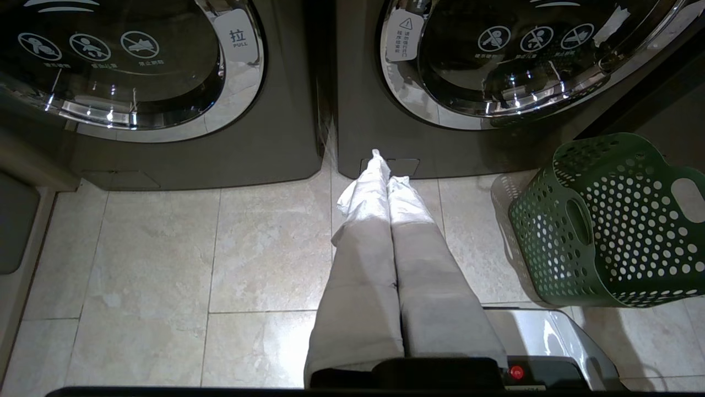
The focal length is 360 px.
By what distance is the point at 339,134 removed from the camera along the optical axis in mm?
926

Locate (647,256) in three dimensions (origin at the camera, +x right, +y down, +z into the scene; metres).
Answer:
(0.744, 0.138, 0.893)

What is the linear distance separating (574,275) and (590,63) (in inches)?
17.79

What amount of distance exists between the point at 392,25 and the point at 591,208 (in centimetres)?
84.5

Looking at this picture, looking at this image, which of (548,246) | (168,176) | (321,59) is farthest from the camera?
(168,176)

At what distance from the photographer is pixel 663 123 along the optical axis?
2.916ft

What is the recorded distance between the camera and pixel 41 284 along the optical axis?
3.297ft

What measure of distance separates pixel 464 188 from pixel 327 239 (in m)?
0.461

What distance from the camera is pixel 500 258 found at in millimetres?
1061

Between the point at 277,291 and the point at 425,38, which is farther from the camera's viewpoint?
the point at 277,291

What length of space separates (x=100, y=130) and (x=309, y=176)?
0.547 m

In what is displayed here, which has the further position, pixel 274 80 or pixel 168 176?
pixel 168 176

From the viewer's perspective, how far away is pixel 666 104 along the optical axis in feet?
2.724

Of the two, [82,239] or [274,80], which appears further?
[82,239]

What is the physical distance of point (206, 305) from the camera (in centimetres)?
99.6

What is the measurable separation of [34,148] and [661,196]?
58.52 inches

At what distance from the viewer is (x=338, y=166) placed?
1105 mm

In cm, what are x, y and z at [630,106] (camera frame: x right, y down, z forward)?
(68.9, -23.3, 87.8)

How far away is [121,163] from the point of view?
3.026ft

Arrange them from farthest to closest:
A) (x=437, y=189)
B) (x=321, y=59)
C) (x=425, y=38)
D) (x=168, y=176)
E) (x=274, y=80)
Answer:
(x=437, y=189) → (x=168, y=176) → (x=321, y=59) → (x=274, y=80) → (x=425, y=38)

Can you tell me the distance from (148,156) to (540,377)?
3.338ft

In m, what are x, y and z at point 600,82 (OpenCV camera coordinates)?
(0.515, -0.246, 0.737)

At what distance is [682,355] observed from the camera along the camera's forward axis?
974mm
